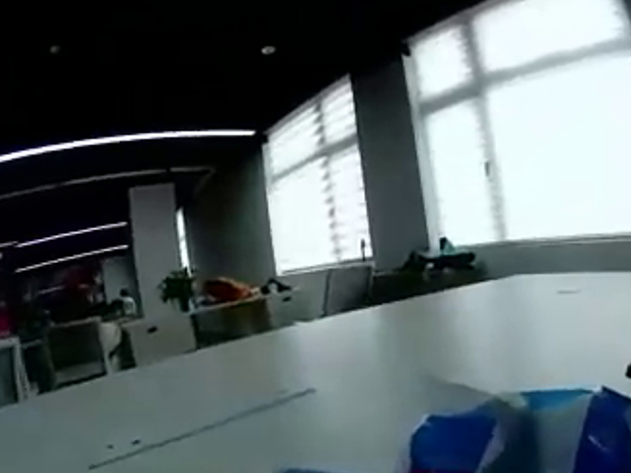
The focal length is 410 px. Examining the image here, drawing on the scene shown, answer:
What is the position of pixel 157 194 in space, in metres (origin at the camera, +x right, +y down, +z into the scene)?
(-2.377, -0.728, 5.821)

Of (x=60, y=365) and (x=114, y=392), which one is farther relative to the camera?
(x=60, y=365)

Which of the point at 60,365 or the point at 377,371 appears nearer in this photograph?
the point at 377,371

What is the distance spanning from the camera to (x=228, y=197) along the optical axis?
6.147 metres

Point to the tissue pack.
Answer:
[529, 466]

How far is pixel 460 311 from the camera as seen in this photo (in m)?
0.954

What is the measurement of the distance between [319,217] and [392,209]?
4.098 feet

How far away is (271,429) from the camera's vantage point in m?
0.385

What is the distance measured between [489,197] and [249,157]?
3.985m

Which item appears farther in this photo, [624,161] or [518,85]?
[518,85]

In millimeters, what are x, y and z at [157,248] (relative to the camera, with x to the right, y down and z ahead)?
(-2287, 61, 5610)

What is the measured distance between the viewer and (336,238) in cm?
416.7

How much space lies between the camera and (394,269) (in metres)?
3.254

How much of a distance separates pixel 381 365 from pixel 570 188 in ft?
6.742

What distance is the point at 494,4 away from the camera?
241.0 cm

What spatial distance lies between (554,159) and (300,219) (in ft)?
10.161

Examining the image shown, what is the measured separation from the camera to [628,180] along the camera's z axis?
170.2 centimetres

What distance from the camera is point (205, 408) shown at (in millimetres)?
499
